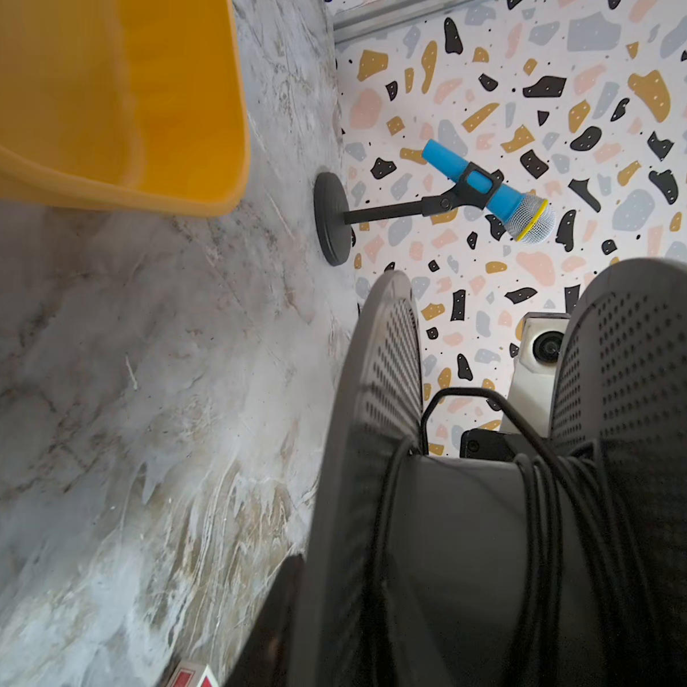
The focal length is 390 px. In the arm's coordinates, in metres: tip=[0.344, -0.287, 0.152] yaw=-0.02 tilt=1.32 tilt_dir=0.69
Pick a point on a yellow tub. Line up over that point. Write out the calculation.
Yellow tub: pixel (78, 103)
Spot straight below the gripper: (341, 585)
Error right in the image ~ 0.010 m (measured in the arm's xy plane; from this camera angle, the point appears left of the landing spot)
Error up in the image ~ 0.180 m
Image right, in the arm's axes = (cos(yaw), sin(yaw)) = (cos(-0.02), sin(-0.02)) = (1.000, -0.020)
Image up, in the arm's axes = (-sin(yaw), cos(yaw)) = (0.020, 1.000)
Move = error right * image right + error up * image up = 0.010 * (1.000, -0.020) + 0.180 * (0.020, 1.000) = (0.014, 0.180) m
Goal = tip + move = (0.344, -0.287) + (0.014, 0.180) = (0.358, -0.107) m
Distance to move = sqrt(0.014**2 + 0.180**2) = 0.181 m
Lined up already (within 0.02 m)? 0.181 >= 0.02, so no
